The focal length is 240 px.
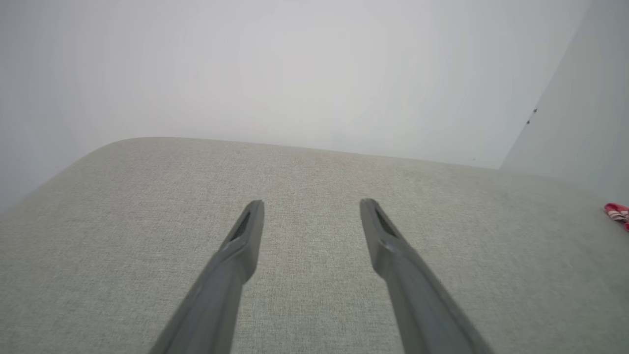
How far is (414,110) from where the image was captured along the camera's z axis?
650 millimetres

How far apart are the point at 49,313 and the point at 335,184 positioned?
0.32 m

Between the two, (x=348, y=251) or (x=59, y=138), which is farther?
(x=59, y=138)

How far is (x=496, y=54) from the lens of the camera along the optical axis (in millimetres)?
596

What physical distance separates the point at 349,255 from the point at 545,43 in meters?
0.77

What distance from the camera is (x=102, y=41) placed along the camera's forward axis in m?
0.51

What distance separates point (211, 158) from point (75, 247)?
0.21 meters

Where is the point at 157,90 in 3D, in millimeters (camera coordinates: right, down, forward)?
(-364, -180, 568)

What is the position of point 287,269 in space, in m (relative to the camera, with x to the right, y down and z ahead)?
(-0.024, 0.098, 0.234)

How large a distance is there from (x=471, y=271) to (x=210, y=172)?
35.8 cm

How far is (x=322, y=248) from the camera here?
0.847 ft

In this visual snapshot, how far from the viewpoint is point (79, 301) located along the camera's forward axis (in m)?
0.19

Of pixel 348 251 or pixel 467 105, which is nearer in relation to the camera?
pixel 348 251

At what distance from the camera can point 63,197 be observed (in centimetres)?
30.1

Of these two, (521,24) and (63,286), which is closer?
(63,286)

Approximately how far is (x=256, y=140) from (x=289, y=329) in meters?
0.52

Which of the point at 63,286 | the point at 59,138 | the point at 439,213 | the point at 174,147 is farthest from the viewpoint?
the point at 59,138

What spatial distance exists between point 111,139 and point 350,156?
1.971 ft

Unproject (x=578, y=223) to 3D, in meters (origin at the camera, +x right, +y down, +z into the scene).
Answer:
(0.424, 0.090, 0.367)

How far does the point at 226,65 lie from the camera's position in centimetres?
55.6

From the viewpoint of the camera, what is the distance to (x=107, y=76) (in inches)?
21.32

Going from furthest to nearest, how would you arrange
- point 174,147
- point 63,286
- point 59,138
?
1. point 59,138
2. point 174,147
3. point 63,286

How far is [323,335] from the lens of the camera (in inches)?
7.54
